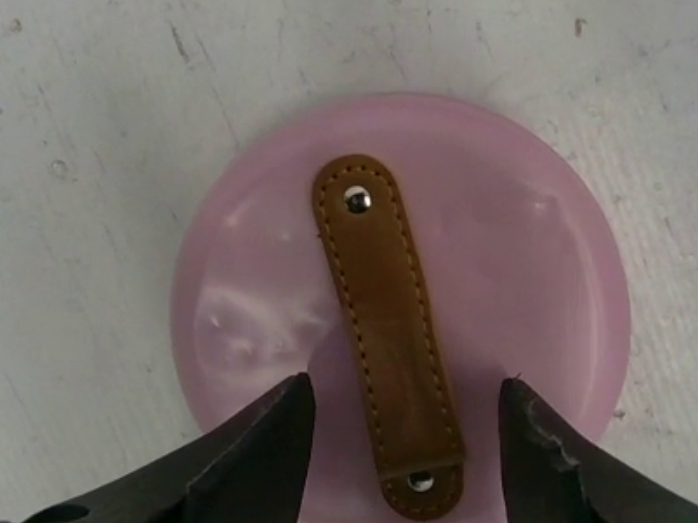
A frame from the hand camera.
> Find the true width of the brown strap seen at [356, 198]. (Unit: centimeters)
roughly 1.7 centimeters
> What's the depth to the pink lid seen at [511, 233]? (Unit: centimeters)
Close to 14.3 centimeters.
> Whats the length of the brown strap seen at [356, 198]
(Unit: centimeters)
Looks like 8.2 centimeters.
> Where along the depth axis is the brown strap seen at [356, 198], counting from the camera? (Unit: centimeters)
It's 14.2 centimeters away.
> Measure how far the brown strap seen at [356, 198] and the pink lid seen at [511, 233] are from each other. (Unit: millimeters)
Around 33 millimeters, point to point.
